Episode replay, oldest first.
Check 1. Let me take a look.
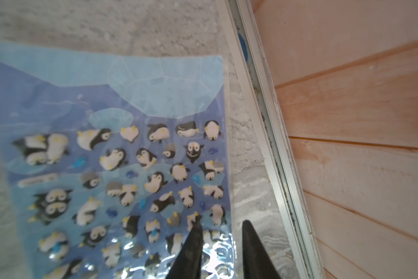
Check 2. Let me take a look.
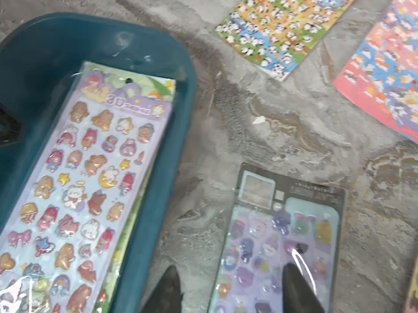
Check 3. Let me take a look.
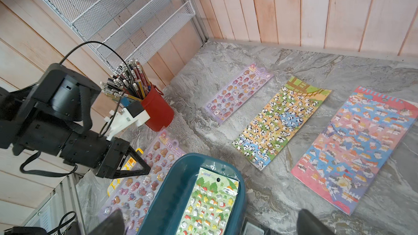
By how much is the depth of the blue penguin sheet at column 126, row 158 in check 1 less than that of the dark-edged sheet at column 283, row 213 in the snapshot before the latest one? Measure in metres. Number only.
0.159
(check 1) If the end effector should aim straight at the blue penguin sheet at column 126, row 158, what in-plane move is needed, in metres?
left: 0.051 / up: 0.041
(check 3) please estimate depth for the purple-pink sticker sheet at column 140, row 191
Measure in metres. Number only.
0.453
